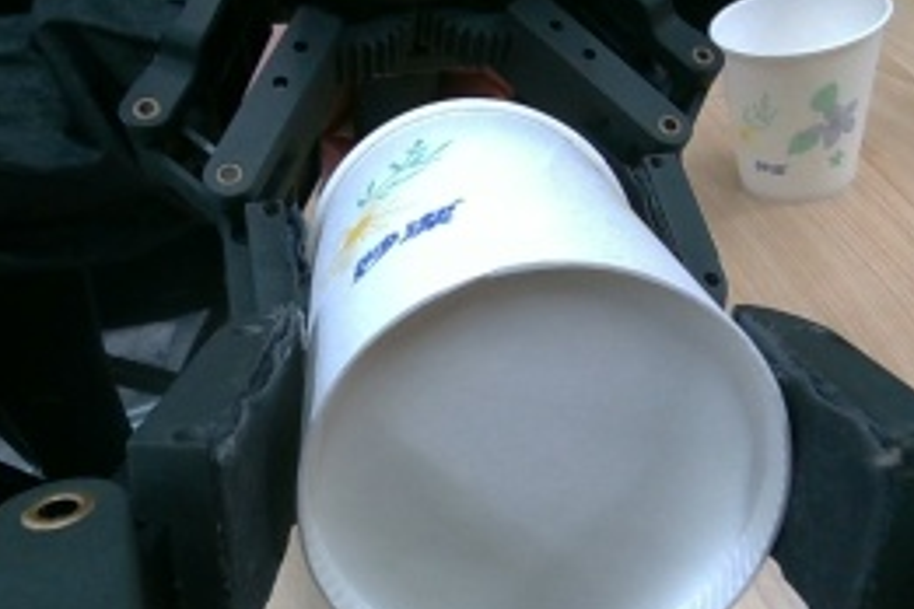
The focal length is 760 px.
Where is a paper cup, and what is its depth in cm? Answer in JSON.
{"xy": [544, 453], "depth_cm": 8.0}
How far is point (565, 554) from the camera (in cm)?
8.3
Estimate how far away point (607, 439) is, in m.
0.08
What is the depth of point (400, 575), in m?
0.08
